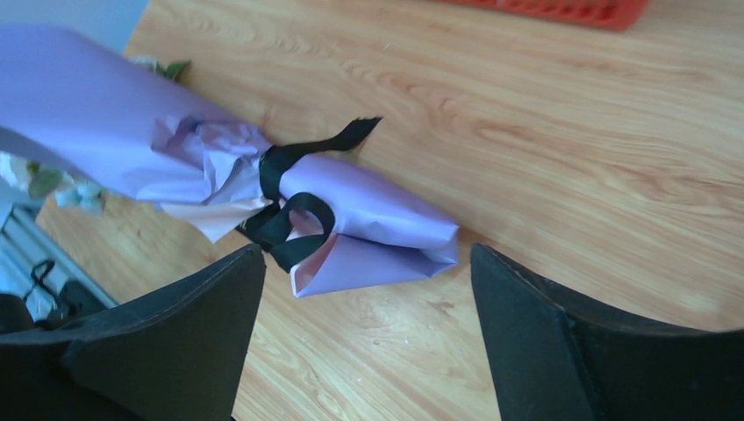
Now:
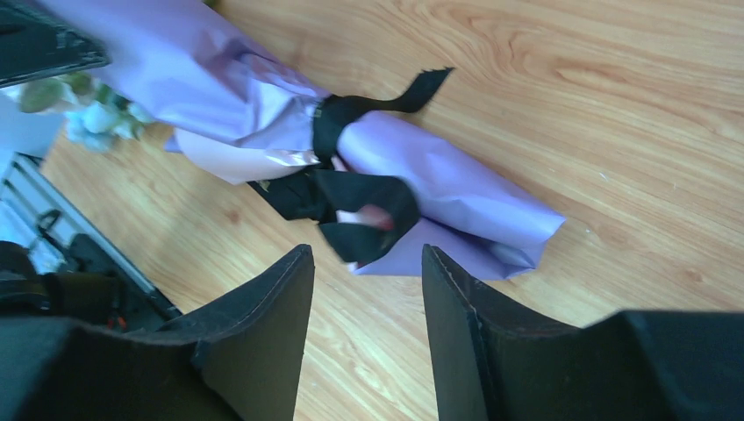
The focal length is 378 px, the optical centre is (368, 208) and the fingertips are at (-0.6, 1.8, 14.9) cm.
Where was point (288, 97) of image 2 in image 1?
[235, 159]
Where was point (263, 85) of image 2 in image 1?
[212, 153]
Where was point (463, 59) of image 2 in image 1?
[403, 120]
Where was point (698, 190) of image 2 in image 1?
[591, 231]
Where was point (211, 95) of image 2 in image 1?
[171, 171]
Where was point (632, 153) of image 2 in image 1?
[539, 199]
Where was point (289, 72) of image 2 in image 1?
[244, 133]
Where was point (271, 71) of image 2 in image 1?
[223, 136]
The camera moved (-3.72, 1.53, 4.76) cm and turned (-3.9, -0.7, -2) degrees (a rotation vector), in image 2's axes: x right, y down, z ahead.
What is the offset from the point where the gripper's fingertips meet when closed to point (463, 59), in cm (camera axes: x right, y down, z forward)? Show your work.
Match in image 1: (403, 120)
Lens distortion: small
With the camera's turn undone = (403, 120) rotated by (3.9, 0.7, 2) degrees = (412, 94)
Shift in x = 412 - 463 = -51 px
Pixels from centre = 412 - 368 = 44 px
Depth = (focal length * move right - pixels from centre * move ahead) / shift = (378 * (-3.72) - 44 * 4.76) / (-51) = (-1406.16 - 209.44) / (-51) = -1615.6 / (-51) = 31.7 cm
Right of the camera ≈ 8.1 cm
Down from the camera ≈ -12.7 cm
From the fingertips = (right, down, depth) - fingertips = (8.1, -12.7, 31.7) - (-0.6, 1.8, 14.9) = (8.7, -14.5, 16.8) cm
Would the fingertips close on that exact spot? no
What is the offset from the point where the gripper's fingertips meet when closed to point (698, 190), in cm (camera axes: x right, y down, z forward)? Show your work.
Match in image 1: (591, 231)
Lens distortion: small
With the camera's turn undone = (591, 231) rotated by (3.9, 0.7, 2) degrees = (596, 213)
Shift in x = 596 - 698 = -102 px
Pixels from centre = 596 - 368 = 228 px
Depth = (focal length * move right - pixels from centre * move ahead) / shift = (378 * (-3.72) - 228 * 4.76) / (-102) = (-1406.16 - 1085.28) / (-102) = -2491.44 / (-102) = 24.4 cm
Right of the camera ≈ 21.7 cm
Down from the camera ≈ -1.2 cm
From the fingertips = (right, down, depth) - fingertips = (21.7, -1.2, 24.4) - (-0.6, 1.8, 14.9) = (22.3, -3.0, 9.5) cm
Would the fingertips close on that exact spot? no
